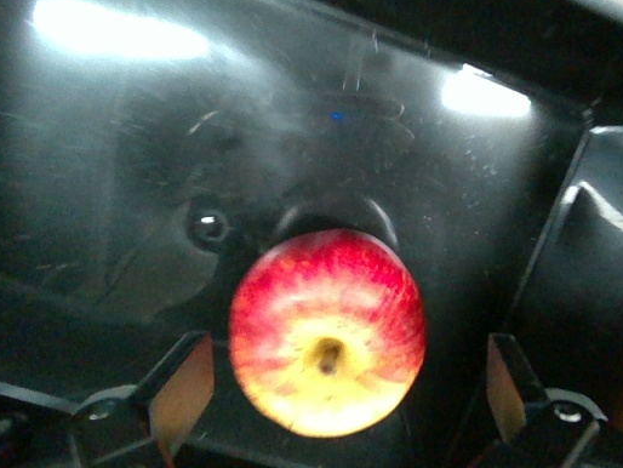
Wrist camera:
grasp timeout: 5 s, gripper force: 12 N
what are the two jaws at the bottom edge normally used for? They're used to grip and pick up objects.
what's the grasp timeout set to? The grasp timeout is 5 s.
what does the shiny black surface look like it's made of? Glossy black plastic
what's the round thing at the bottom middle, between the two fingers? A red and yellow apple
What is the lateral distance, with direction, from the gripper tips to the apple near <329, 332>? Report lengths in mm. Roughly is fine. 6 millimeters to the left to line up with the apple near <329, 332>.
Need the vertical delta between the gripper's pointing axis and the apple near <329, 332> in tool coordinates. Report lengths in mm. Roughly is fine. It's 14 millimeters up.
